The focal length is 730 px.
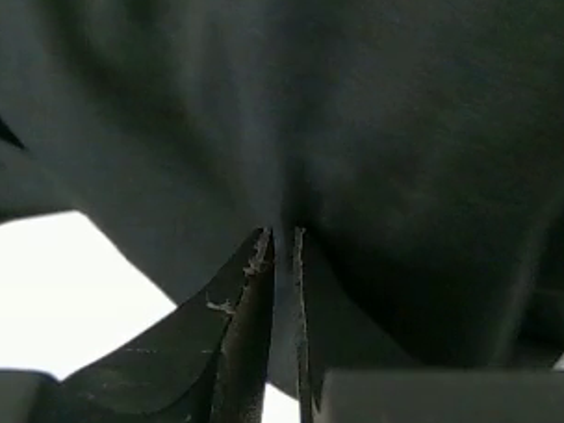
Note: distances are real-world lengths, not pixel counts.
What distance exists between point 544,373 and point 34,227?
0.302 meters

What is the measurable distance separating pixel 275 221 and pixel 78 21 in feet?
0.218

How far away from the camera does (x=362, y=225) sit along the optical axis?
128 millimetres

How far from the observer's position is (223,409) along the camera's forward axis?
9.7cm

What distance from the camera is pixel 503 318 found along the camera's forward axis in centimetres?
12.9

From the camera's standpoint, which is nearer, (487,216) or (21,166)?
(487,216)

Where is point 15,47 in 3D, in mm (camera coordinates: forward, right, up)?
(183, -67, 41)

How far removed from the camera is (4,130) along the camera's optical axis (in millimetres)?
215

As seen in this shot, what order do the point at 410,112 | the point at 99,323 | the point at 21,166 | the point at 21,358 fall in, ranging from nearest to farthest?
1. the point at 410,112
2. the point at 21,166
3. the point at 99,323
4. the point at 21,358

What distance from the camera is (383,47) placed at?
10.9 cm

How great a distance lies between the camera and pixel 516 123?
10.3 cm

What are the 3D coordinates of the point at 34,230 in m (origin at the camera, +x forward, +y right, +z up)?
(0.314, -0.105, -0.008)

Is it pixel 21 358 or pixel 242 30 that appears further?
pixel 21 358

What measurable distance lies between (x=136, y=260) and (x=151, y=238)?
1.4 centimetres

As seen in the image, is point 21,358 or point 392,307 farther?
point 21,358

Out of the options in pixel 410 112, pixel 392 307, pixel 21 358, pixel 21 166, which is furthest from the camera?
pixel 21 358

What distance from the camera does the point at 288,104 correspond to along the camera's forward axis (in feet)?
0.415

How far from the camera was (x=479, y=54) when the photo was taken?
0.101m

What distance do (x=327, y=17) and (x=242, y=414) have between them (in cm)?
6.4

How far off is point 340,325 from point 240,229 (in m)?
0.066

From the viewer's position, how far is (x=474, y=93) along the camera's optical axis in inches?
4.09

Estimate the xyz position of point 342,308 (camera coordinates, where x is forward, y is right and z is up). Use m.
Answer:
(0.103, 0.008, -0.013)

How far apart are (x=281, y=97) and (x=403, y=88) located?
0.025 meters
